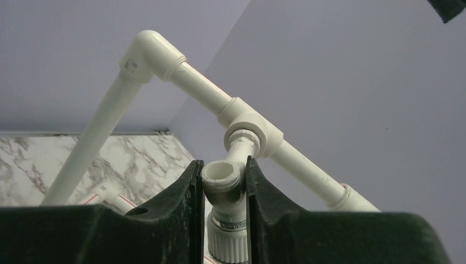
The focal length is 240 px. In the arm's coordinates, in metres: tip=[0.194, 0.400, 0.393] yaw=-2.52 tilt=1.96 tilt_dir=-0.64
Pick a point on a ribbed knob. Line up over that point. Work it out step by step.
Ribbed knob: at (227, 234)
Spot straight below the gripper: (226, 163)
Error right in the image ≈ 0.021 m
Error up in the image ≈ -0.022 m
Image right, in the arm's axes = (cos(yaw), sin(yaw)) = (cos(-2.52), sin(-2.52)) = (-0.813, -0.582)
Image up, in the arm's axes = (-sin(yaw), cos(yaw)) = (0.582, -0.813)
Move = error right · image right + error up · image up = 0.021 · (-0.813, -0.582) + (-0.022) · (0.582, -0.813) = (-0.030, 0.006) m
Goal = tip + move = (0.194, 0.400) + (-0.030, 0.006) = (0.164, 0.406) m
Length of the move = √((-0.030)² + 0.006²) = 0.031 m
Lined up before the move (within 0.02 m)? 0.031 ≥ 0.02, so no
